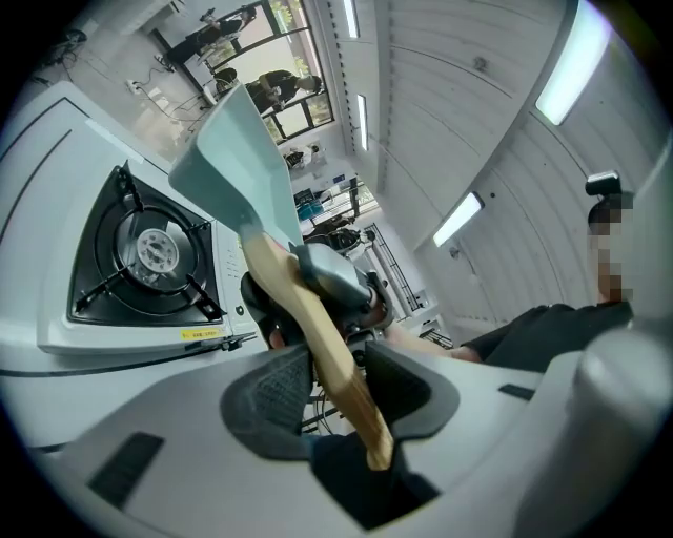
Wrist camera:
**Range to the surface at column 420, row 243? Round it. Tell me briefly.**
3.1 m.

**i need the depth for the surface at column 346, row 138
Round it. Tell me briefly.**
I'd estimate 3.8 m.

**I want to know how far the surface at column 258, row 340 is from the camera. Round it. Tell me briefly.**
Looks like 0.4 m.

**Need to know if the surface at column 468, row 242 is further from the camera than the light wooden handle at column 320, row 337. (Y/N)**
Y

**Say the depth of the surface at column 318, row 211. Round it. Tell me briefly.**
It's 4.8 m away.

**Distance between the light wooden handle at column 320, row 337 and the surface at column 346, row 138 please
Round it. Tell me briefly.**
approx 5.3 m

